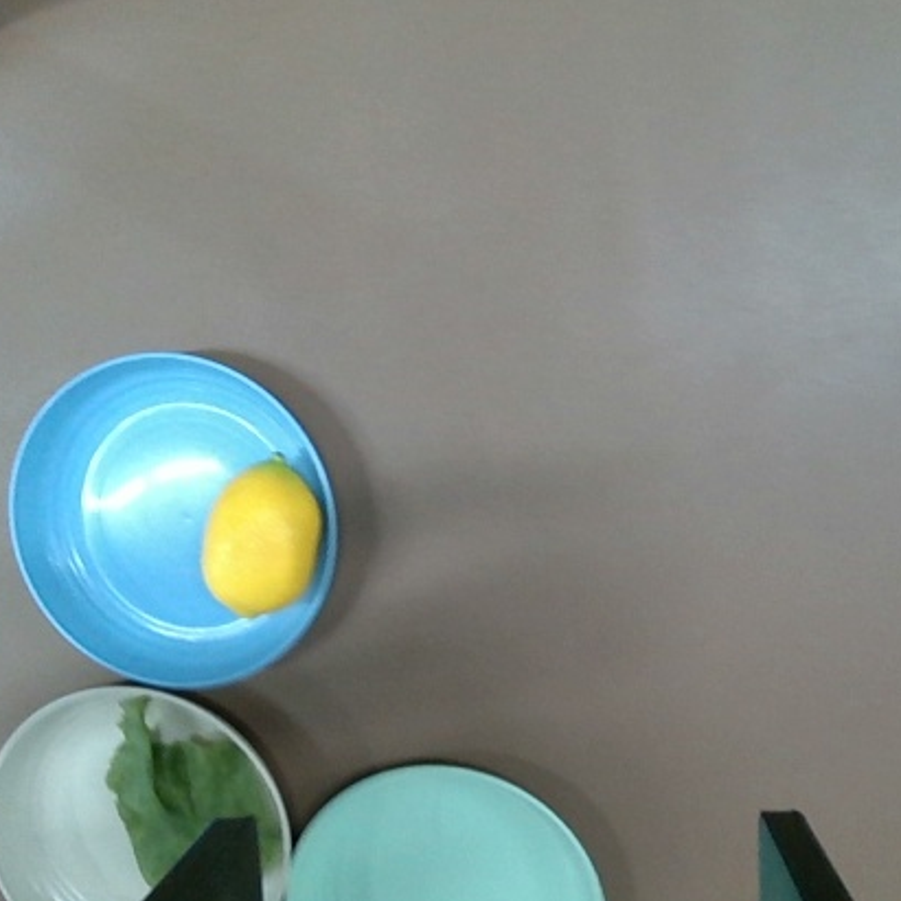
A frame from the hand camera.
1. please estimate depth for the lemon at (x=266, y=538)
45.1 cm.
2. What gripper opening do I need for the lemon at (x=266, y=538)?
7.6 cm.
